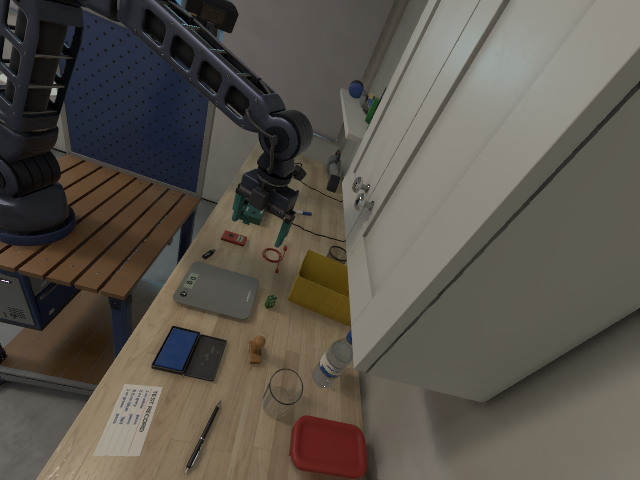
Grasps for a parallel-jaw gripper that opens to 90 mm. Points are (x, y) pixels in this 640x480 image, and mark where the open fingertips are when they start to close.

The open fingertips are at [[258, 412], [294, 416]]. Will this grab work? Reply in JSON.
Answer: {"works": false, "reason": "slips"}

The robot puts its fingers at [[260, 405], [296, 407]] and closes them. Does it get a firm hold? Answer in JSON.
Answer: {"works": true}

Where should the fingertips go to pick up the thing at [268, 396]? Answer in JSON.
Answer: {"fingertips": [[258, 393], [292, 414]]}

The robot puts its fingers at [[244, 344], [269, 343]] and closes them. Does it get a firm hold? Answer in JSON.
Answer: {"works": true}

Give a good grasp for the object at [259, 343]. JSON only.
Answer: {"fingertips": [[251, 337], [265, 352]]}

